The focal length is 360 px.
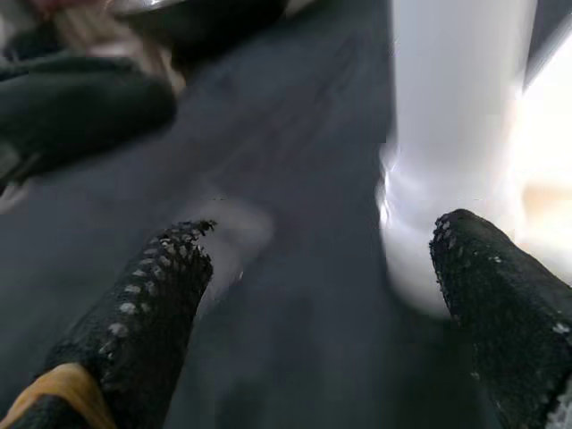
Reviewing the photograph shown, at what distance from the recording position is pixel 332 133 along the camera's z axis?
292 millimetres

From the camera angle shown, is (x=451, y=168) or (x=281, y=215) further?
(x=281, y=215)

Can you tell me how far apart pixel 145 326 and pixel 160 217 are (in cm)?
20.5

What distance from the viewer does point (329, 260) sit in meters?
0.195

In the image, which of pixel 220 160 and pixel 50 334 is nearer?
pixel 50 334

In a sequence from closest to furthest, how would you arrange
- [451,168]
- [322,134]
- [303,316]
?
[451,168] → [303,316] → [322,134]

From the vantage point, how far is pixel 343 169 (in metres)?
0.253

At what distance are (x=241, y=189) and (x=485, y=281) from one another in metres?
0.204

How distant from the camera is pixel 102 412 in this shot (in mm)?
55

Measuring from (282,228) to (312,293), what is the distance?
0.174 ft

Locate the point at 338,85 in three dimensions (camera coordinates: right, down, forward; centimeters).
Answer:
(5.1, -12.4, 35.8)

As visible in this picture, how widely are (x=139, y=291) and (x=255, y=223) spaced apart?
6.46 inches

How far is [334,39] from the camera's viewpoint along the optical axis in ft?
1.516

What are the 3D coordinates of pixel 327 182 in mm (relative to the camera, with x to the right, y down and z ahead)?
(28, -19, 246)

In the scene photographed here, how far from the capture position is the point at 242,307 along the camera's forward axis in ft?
0.609

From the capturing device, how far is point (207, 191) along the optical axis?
0.269 meters

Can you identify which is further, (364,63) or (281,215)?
(364,63)

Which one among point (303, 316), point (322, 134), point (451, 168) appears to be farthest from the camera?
point (322, 134)

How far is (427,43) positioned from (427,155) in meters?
0.037

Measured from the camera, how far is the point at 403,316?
162mm

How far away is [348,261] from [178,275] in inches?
4.96

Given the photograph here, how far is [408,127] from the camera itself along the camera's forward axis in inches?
4.90

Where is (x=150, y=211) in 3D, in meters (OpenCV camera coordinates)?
(-0.100, 0.001, 0.266)
